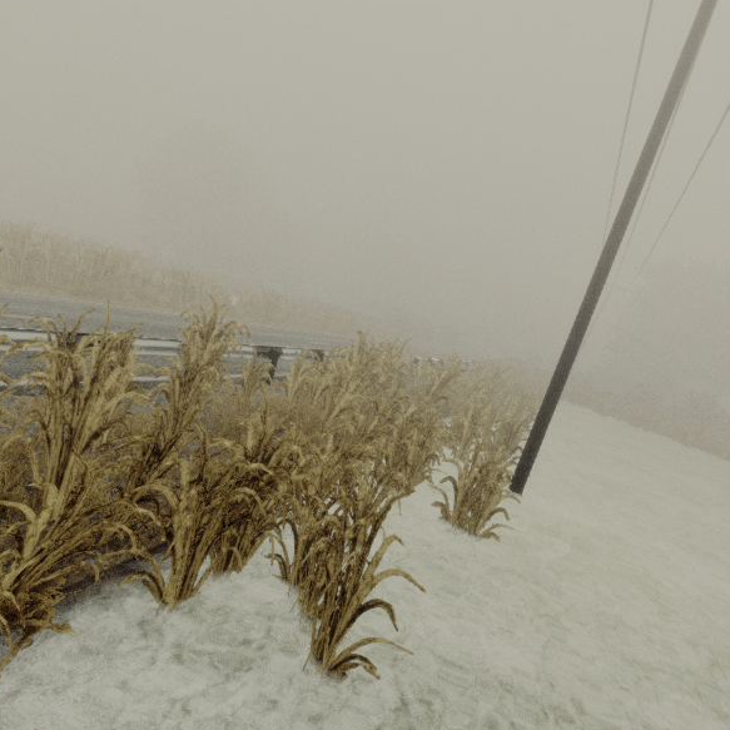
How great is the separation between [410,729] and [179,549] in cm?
240

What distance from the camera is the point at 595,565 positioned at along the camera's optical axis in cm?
715

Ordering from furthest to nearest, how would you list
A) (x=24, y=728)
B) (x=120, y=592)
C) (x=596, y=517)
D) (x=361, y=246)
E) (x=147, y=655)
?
(x=361, y=246) > (x=596, y=517) > (x=120, y=592) > (x=147, y=655) > (x=24, y=728)

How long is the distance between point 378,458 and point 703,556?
948 cm

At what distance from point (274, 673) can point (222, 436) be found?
3.25 metres

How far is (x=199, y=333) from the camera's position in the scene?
21.2 ft

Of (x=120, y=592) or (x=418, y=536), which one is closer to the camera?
(x=120, y=592)

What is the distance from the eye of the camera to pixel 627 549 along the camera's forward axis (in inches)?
328

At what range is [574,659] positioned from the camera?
15.2ft

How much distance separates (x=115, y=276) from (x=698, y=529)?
21.6 meters

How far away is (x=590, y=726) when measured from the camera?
381 centimetres

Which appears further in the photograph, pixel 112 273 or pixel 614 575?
pixel 112 273

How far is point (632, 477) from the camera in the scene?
1533 centimetres

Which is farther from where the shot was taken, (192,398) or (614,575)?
(614,575)

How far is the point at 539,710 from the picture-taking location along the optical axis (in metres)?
3.82

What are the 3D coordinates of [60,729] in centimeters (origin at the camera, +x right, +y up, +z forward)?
(-195, -234, 262)

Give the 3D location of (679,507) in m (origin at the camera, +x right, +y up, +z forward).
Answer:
(10.35, -4.70, 13.04)

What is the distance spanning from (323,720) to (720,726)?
4481 mm

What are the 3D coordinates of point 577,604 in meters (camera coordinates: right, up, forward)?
(3.08, -3.46, 5.76)

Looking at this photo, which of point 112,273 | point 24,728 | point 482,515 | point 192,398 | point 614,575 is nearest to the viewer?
point 24,728

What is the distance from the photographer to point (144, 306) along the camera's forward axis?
16413 millimetres

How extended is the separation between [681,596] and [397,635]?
605 centimetres
